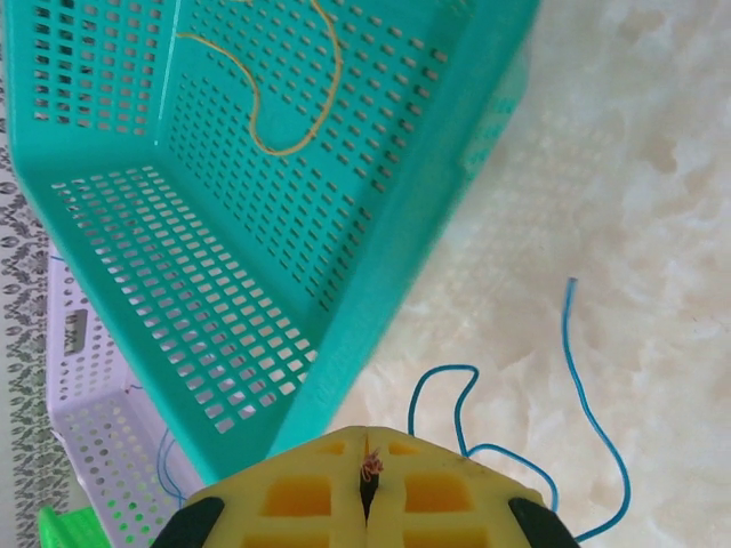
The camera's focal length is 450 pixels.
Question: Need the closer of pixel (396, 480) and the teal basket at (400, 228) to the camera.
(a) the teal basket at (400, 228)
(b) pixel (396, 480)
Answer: (b)

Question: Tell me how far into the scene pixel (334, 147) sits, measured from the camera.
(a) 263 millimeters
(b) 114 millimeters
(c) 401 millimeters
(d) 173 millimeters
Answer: (a)

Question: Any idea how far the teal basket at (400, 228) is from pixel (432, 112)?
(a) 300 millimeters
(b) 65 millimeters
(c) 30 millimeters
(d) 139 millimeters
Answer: (c)

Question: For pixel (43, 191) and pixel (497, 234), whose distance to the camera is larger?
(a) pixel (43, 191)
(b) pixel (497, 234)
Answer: (a)

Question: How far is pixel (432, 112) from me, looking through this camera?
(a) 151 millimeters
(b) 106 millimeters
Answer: (b)

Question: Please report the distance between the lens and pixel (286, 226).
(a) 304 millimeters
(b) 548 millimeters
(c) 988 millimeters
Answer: (a)

